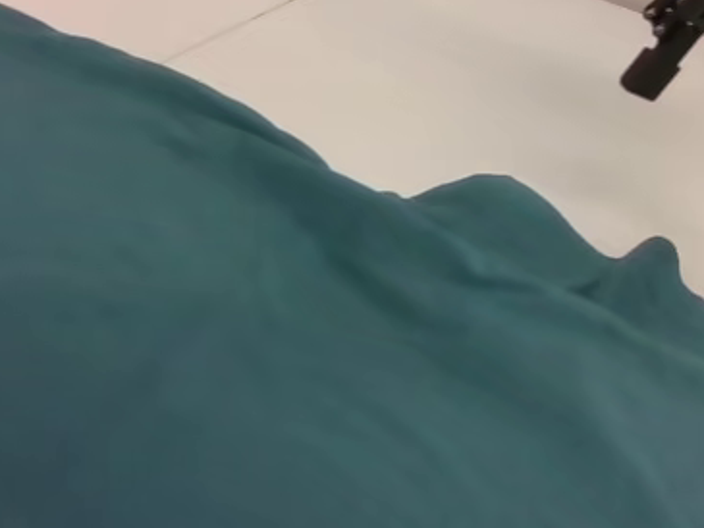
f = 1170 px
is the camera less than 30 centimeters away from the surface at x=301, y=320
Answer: no
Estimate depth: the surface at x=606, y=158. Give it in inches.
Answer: about 25.6 inches
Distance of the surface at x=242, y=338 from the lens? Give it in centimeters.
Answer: about 45.8 centimeters
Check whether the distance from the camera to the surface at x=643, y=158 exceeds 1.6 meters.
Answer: no
